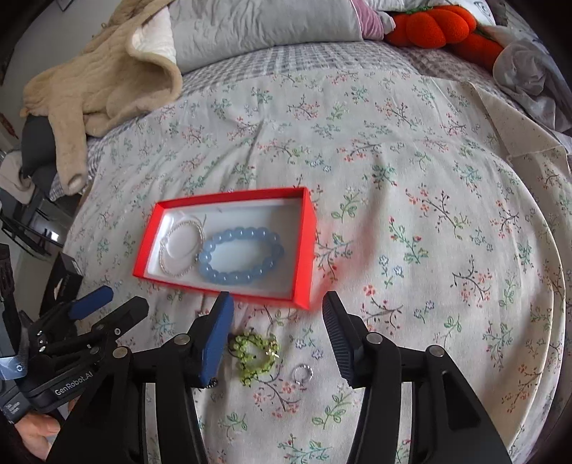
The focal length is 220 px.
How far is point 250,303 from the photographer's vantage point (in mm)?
210

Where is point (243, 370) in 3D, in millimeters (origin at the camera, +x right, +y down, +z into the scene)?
(-34, 120, 178)

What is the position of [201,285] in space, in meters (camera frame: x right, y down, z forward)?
(-0.070, 0.039, 0.187)

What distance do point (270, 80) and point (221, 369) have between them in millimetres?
461

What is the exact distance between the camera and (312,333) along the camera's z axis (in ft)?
0.591

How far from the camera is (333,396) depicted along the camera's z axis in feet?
0.494

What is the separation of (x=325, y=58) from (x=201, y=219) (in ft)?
1.435

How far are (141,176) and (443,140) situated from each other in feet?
1.781

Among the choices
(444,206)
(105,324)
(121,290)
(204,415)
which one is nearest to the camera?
(105,324)

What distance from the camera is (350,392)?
0.149 metres

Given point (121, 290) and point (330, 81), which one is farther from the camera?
point (330, 81)

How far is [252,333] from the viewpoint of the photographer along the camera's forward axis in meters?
0.193

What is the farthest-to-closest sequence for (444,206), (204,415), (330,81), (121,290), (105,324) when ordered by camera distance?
(330,81) > (121,290) > (444,206) > (204,415) > (105,324)

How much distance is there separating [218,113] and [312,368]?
0.439m

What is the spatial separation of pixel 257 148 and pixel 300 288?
0.226 m

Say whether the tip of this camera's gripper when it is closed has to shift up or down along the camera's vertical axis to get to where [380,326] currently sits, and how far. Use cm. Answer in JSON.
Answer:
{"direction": "down", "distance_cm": 3.7}

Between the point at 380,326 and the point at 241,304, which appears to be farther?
the point at 241,304

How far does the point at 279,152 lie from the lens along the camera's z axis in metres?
0.280

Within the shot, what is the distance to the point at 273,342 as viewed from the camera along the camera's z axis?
185 mm

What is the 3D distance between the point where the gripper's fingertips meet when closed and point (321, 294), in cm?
7.5

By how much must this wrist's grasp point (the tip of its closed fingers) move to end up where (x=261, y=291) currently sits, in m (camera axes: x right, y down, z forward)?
(-0.015, 0.001, 0.035)

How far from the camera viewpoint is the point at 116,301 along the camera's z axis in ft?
0.829

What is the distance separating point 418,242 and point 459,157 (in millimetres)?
154

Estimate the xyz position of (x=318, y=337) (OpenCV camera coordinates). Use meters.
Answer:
(0.034, 0.084, 0.178)

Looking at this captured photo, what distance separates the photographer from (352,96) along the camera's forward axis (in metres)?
0.301

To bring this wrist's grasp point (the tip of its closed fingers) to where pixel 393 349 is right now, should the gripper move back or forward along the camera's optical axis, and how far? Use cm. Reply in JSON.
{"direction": "back", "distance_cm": 6.2}

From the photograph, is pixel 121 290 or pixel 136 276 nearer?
pixel 136 276
